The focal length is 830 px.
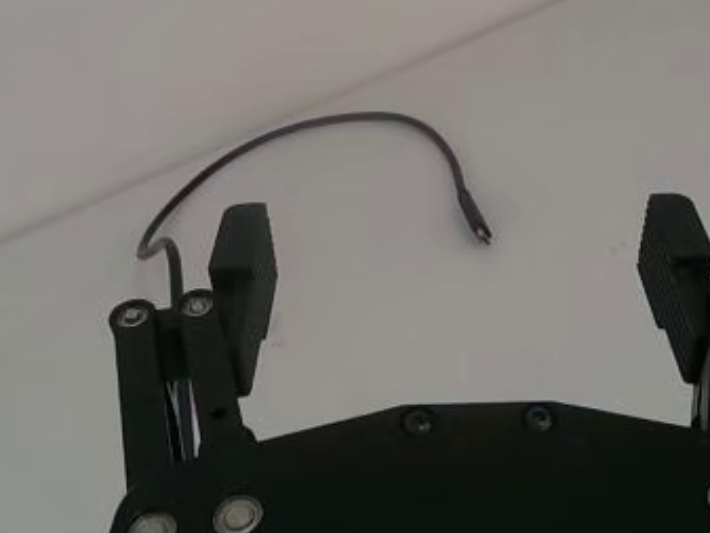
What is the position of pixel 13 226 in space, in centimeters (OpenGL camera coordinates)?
(-21.5, 2.7, -54.4)

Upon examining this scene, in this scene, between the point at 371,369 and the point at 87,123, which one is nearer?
the point at 371,369

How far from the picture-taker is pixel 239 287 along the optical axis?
15.8 centimetres

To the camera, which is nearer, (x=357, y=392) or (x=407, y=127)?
(x=357, y=392)

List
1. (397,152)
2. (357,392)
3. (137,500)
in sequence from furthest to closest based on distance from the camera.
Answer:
(397,152)
(357,392)
(137,500)

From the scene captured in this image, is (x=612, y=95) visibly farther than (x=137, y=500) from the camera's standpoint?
Yes

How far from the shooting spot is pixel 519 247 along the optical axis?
40.0 centimetres

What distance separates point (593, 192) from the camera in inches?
16.14

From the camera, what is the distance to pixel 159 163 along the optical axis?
0.567 meters

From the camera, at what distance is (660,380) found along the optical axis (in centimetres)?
31.7

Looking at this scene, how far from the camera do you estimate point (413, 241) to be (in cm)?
43.3

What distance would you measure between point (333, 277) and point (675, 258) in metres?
0.288

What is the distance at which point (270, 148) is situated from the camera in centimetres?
56.0

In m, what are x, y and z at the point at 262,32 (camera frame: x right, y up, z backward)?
(-0.062, 0.158, -0.555)

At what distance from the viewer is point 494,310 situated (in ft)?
1.228

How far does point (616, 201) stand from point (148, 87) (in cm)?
30.7

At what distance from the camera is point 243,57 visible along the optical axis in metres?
0.557

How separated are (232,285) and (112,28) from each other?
40.3 cm

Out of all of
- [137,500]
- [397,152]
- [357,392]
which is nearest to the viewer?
[137,500]

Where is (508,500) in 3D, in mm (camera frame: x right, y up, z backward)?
(20, -30, -108)

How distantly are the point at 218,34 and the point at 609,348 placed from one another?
0.339m

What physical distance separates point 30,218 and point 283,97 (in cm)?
18.3

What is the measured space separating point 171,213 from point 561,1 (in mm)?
335
